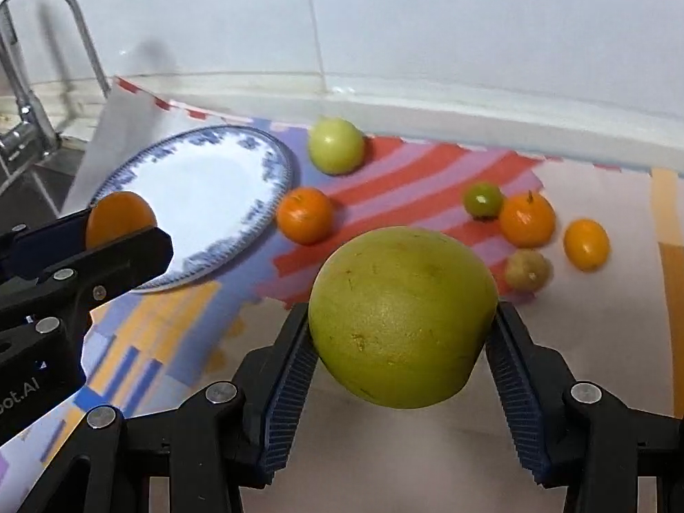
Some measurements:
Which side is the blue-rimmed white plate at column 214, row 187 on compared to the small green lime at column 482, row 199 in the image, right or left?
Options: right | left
left
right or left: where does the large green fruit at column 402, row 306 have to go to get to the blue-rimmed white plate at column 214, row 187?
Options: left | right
left
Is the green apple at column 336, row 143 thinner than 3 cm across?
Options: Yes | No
No
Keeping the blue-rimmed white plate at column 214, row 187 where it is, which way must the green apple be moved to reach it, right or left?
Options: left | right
left
